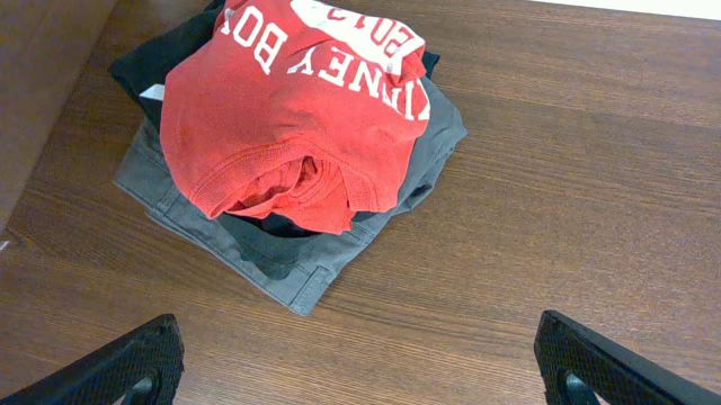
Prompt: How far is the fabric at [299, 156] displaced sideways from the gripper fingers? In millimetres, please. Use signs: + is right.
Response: -45

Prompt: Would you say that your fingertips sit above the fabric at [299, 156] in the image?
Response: no

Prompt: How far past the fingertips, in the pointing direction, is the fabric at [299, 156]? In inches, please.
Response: 7.3

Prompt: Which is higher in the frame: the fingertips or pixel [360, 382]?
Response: the fingertips

